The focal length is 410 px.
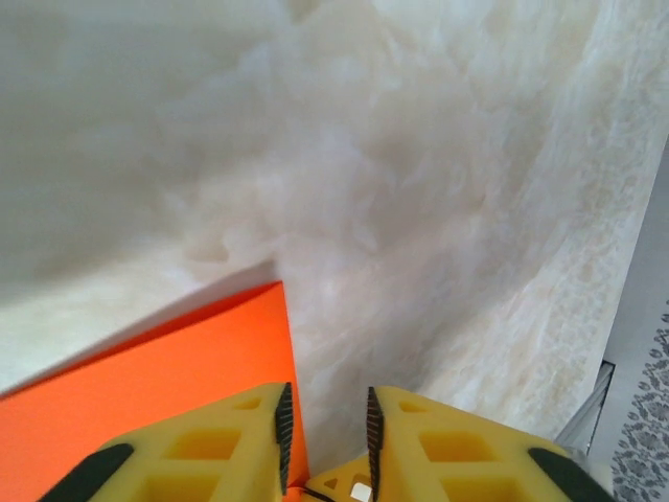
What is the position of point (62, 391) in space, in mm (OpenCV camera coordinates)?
(-70, 36, 108)

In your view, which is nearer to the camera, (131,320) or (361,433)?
(131,320)

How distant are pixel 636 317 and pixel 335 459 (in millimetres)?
586

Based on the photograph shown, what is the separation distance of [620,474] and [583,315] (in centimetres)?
44.2

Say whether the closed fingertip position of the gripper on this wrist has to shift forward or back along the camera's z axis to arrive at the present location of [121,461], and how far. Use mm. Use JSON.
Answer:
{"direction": "back", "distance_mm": 34}

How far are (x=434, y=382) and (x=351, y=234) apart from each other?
132 mm

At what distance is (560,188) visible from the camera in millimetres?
291

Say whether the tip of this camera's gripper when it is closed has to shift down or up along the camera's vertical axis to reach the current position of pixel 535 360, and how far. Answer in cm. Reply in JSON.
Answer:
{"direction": "down", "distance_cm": 6.1}

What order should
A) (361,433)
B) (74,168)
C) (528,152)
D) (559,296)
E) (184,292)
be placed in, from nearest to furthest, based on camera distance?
(74,168)
(184,292)
(361,433)
(528,152)
(559,296)

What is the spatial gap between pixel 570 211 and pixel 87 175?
1.082ft

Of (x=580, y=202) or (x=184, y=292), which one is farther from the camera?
(x=580, y=202)

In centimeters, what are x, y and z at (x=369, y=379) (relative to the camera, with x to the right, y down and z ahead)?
(2.1, 6.1, 20.2)

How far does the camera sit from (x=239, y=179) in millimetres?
125

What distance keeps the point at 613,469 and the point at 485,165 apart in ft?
2.405

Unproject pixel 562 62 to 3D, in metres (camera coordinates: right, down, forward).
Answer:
(0.138, -0.113, 0.239)

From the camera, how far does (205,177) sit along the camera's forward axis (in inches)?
4.62

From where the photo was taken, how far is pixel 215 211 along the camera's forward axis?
0.123 meters

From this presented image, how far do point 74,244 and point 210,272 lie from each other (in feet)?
0.126

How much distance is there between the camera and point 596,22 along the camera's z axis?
0.825 ft

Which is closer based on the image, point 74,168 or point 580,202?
point 74,168

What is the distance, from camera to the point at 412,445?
66 mm

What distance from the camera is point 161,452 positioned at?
0.063 meters

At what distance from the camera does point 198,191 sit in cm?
11.7

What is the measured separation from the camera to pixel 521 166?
241 mm

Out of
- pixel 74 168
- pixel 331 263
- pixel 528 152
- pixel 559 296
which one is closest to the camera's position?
pixel 74 168

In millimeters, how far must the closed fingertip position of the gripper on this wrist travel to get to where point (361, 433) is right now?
133

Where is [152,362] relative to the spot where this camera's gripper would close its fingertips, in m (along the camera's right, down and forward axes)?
(-0.053, -0.002, 0.029)
